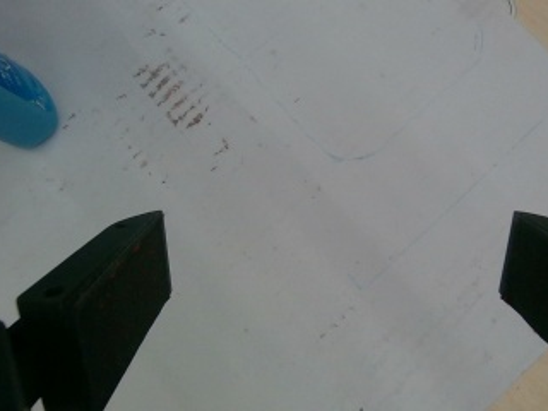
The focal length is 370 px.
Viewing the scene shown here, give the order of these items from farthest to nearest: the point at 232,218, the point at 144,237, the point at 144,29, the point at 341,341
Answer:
the point at 144,29 → the point at 232,218 → the point at 341,341 → the point at 144,237

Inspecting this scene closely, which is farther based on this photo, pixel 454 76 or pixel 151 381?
pixel 454 76

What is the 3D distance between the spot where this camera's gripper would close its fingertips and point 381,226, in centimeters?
18.7

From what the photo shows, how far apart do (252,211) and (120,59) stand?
0.575ft

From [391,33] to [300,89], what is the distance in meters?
0.09

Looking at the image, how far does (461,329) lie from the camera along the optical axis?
0.27 metres

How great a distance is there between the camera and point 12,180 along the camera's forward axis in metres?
0.31

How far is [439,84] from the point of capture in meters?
0.30

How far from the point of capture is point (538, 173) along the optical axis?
284 mm

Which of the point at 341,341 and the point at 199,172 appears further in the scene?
the point at 199,172

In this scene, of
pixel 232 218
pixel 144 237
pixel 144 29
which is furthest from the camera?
pixel 144 29

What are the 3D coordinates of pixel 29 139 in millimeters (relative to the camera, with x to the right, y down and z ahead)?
(-190, -52, 303)

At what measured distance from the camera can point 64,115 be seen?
0.32 meters

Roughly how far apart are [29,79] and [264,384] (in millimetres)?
293

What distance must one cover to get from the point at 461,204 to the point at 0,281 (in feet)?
1.20

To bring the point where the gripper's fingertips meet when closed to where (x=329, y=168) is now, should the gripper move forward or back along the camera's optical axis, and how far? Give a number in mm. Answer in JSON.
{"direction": "forward", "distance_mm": 184}

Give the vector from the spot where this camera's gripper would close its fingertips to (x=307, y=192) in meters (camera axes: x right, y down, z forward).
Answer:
(0.011, -0.019, 0.183)

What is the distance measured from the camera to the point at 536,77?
0.30 meters

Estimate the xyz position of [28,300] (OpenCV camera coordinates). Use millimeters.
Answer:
(-38, 15, 59)

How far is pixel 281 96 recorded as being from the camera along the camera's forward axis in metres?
0.31

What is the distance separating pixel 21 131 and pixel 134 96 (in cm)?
8.6

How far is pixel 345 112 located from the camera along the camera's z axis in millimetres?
303

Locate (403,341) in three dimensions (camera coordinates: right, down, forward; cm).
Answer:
(9.7, 10.2, 27.1)

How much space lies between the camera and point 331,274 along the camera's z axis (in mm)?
283

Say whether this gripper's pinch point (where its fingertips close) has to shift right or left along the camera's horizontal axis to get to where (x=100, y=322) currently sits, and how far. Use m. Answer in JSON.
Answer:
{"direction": "left", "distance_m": 0.046}

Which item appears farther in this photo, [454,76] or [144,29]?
[144,29]

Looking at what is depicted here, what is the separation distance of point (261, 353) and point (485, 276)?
0.18 meters
